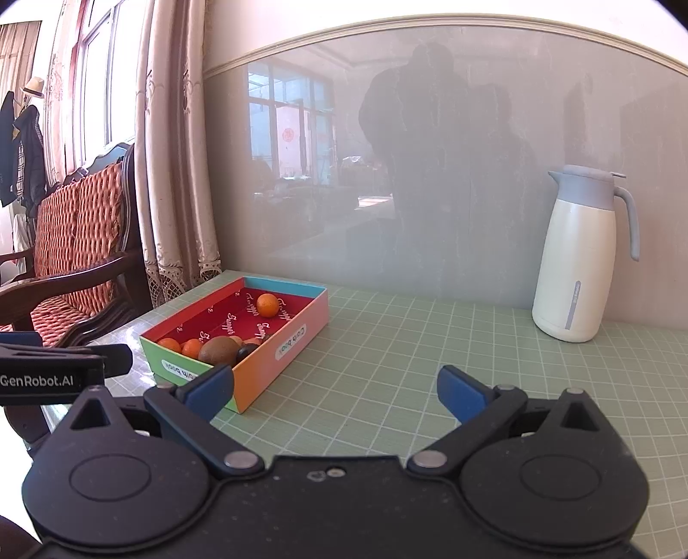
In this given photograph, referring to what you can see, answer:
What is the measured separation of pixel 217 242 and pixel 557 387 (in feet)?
2.71

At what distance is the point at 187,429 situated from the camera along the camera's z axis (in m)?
0.06

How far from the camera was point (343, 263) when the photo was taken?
68.2 cm

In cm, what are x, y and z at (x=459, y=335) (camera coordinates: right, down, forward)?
(18.4, 6.4, 45.4)

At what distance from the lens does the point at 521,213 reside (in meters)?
0.48

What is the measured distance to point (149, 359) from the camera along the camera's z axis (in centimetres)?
36.1

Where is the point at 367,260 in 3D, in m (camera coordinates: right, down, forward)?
(0.062, -0.066, 0.655)

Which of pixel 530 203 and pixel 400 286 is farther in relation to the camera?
pixel 400 286

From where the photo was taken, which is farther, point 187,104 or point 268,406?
point 187,104

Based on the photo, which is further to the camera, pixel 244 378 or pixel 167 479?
pixel 244 378

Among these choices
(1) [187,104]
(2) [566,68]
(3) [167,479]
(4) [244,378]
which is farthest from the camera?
(1) [187,104]

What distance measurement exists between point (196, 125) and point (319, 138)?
312mm

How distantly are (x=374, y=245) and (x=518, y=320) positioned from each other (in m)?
0.31

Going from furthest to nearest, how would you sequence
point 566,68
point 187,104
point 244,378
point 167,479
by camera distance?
1. point 187,104
2. point 566,68
3. point 244,378
4. point 167,479

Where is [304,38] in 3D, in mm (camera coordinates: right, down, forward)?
(-70, -546, 524)

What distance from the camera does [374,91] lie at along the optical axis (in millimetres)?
522

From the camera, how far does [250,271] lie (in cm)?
80.9

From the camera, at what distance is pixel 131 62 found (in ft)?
2.92

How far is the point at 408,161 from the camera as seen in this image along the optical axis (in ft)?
1.79

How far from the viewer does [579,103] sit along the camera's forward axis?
0.36 meters

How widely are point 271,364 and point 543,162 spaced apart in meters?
0.54

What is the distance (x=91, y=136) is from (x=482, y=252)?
1.89 metres

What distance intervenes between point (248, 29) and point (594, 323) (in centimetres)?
95.1
